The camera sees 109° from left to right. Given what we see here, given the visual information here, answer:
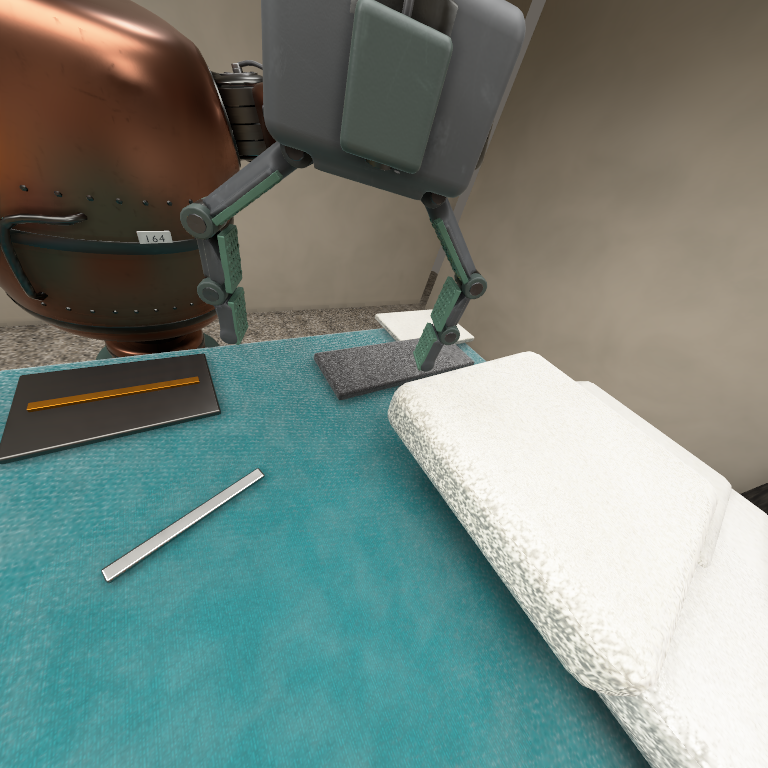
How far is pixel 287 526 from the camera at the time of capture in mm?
368

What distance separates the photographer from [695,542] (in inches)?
12.90

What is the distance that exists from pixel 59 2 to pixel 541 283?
2140 mm

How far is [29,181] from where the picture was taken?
0.338 metres

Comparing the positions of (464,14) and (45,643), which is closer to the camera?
(464,14)

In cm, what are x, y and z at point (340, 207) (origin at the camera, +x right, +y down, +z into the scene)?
(-29.0, -117.5, 181.8)

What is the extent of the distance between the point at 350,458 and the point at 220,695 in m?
0.284

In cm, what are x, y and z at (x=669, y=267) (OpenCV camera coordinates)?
(143.0, -58.4, 136.8)

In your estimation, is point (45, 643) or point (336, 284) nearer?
point (45, 643)

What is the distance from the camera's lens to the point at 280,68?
3.91 inches

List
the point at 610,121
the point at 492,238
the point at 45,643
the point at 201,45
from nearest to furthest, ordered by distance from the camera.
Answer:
1. the point at 45,643
2. the point at 201,45
3. the point at 610,121
4. the point at 492,238

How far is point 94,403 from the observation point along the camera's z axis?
410mm

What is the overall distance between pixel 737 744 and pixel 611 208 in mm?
2025

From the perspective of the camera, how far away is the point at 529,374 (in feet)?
1.676

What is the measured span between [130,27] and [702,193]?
2022 mm

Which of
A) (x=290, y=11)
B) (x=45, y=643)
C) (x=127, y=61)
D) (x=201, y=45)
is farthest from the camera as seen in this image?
(x=201, y=45)

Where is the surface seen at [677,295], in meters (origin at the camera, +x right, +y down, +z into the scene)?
(1.467, -0.442, 1.365)

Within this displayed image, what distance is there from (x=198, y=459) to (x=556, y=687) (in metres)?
0.540

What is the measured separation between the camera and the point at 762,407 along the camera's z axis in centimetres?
122.4

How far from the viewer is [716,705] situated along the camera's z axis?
0.862ft

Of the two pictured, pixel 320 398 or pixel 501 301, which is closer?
pixel 320 398

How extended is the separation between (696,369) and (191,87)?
6.909ft

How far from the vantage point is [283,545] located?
351 mm
